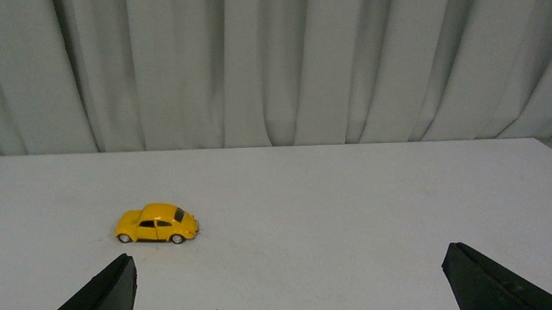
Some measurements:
(1) Longest visible extent of the yellow toy car? Tell me briefly.
Solution: About 3.9 inches, I think.
(2) How wide does the yellow toy car measure? Tell me briefly.
Solution: 1.8 inches wide.
(3) Need depth of the yellow toy car from the camera. Tell me briefly.
Solution: The yellow toy car sits about 18.3 inches away.
